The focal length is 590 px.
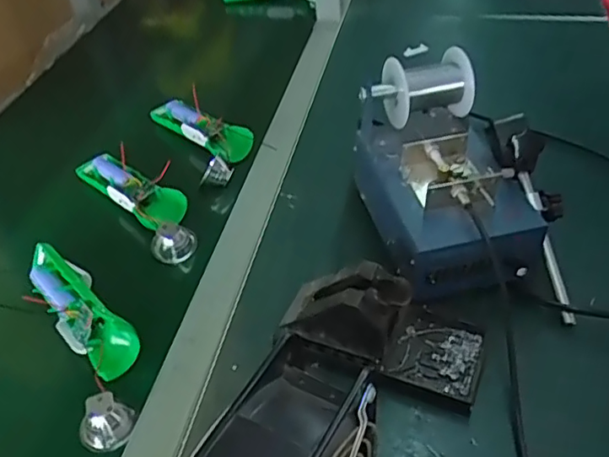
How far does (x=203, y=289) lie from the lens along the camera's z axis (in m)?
0.60

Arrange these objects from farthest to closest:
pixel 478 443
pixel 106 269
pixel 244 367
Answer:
pixel 106 269 → pixel 244 367 → pixel 478 443

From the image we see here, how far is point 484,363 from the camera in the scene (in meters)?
0.45

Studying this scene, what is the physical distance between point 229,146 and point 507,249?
30.1 centimetres

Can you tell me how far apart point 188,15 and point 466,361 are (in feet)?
2.50

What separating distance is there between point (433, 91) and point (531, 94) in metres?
0.18

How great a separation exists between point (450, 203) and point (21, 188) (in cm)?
53.5

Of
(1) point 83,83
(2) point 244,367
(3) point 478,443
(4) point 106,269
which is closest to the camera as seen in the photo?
(3) point 478,443

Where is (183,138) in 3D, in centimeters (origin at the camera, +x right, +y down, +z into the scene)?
(-13.5, -10.0, 65.8)

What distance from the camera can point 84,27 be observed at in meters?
0.79

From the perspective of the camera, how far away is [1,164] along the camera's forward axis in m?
0.71

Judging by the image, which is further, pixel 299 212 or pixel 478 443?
pixel 299 212

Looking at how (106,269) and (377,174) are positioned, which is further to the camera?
(106,269)

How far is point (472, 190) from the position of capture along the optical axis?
0.47 metres

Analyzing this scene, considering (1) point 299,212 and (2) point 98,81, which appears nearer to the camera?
(1) point 299,212

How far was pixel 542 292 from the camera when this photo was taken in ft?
1.55

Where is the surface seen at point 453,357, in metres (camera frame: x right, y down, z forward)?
(0.113, 0.099, 0.450)

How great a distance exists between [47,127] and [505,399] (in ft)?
2.09

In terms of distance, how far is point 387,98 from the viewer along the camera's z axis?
50.6 centimetres

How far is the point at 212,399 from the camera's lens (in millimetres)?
456

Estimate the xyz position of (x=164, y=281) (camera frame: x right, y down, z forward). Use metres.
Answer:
(-0.156, 0.058, 0.655)

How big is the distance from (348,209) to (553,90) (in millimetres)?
265

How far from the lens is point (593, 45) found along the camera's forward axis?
0.52 meters
